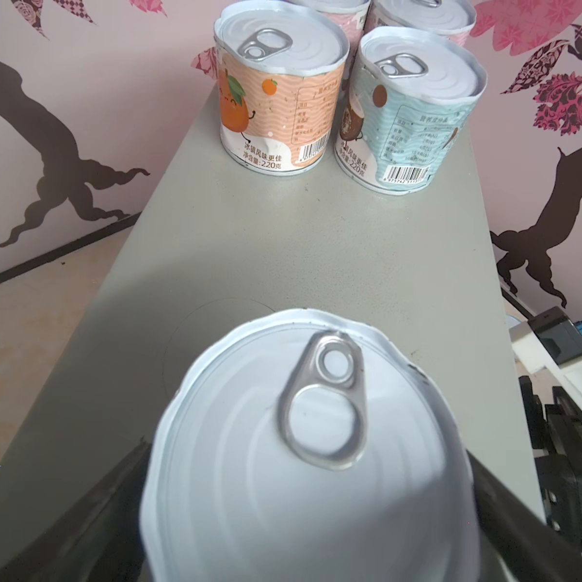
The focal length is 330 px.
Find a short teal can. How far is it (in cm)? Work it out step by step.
Position in the image: (419, 77)
Opposite edges: (350, 83), (455, 139)
Apparent span = sqrt((455 - 350)**2 + (139 - 83)**2) = 119 px
Real span ~ 6.9 cm
Distance from the camera = focal length * real span / apparent span = 330 * 6.9 / 119 = 19.1 cm
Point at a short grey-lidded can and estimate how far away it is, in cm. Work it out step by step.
Position in the image: (309, 479)
Opposite edges: (153, 445), (462, 445)
Apparent span = 462 - 153 = 309 px
Real span ~ 7.2 cm
Distance from the camera = focal length * real span / apparent span = 330 * 7.2 / 309 = 7.7 cm
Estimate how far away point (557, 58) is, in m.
0.483
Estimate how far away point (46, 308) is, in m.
0.501
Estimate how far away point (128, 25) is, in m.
0.447
